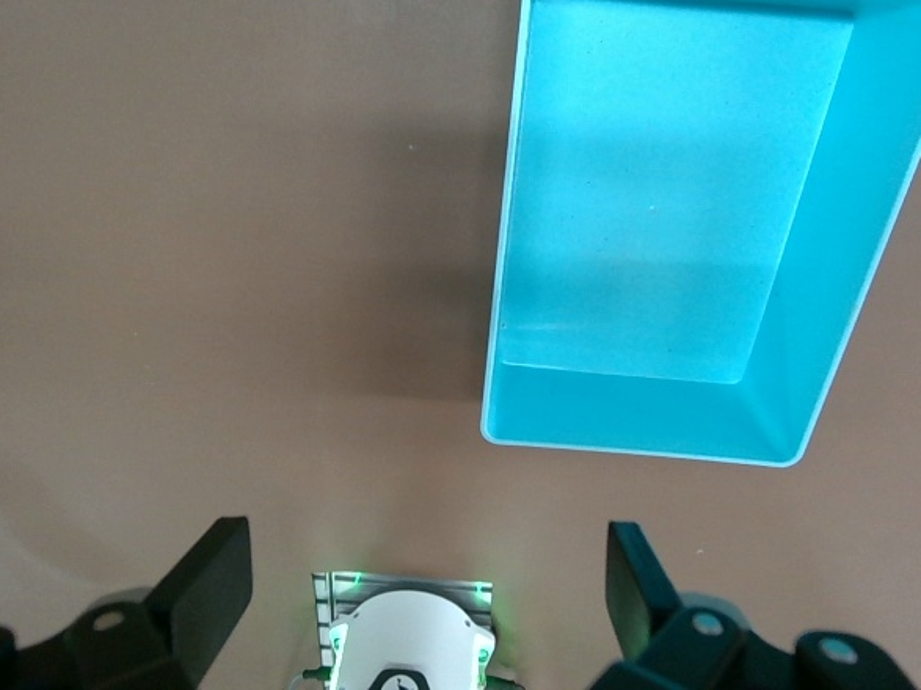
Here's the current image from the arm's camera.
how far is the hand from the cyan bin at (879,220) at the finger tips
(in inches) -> The cyan bin at (879,220) sits 14.0in from the gripper's fingertips.
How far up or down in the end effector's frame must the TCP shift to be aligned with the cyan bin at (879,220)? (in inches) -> The up/down offset of the cyan bin at (879,220) from the tool axis, in gripper coordinates, is 3.7in up.
